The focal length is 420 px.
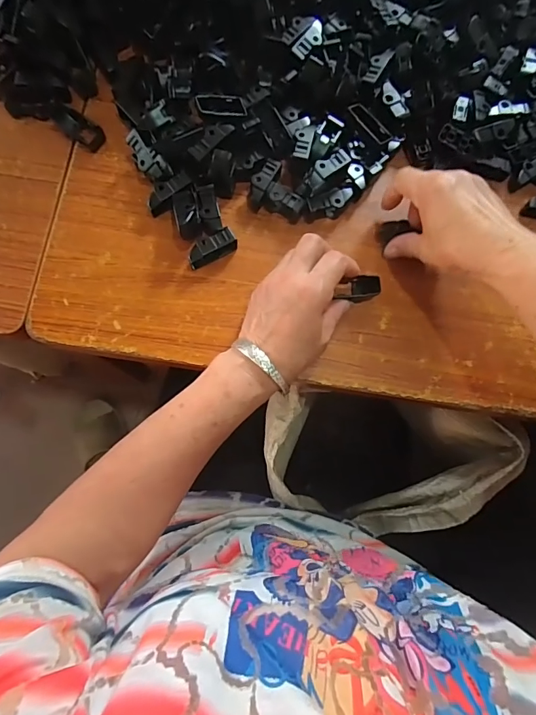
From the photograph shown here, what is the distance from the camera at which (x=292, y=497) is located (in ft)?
1.548

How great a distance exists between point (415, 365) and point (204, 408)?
0.208 m

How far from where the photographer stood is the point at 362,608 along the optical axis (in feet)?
0.855

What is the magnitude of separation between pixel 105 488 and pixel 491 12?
1.920ft

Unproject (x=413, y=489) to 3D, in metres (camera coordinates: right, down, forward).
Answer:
(0.175, 0.159, 0.504)

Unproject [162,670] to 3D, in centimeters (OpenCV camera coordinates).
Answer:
(-4.9, 14.5, 19.4)

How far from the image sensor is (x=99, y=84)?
1.454 ft

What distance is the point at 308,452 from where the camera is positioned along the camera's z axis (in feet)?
2.152

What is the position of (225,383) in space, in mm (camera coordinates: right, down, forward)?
(-35, 21, 337)

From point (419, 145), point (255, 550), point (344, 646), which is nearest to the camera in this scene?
point (344, 646)

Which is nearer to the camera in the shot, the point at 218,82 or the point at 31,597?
the point at 31,597

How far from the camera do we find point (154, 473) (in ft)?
1.041

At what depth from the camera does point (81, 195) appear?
1.363 feet

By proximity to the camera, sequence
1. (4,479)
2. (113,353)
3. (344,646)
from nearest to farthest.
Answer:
(344,646), (113,353), (4,479)

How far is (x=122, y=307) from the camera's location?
0.399 m

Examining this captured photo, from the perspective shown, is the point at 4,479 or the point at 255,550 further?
the point at 4,479

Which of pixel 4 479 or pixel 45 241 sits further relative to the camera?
pixel 4 479

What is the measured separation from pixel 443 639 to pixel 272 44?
0.531 metres

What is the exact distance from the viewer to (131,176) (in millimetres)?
426

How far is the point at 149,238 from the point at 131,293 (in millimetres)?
60

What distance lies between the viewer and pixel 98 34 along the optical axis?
437 mm

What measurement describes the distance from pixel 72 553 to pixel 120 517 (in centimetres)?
3.7

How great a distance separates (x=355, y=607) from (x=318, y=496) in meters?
0.395
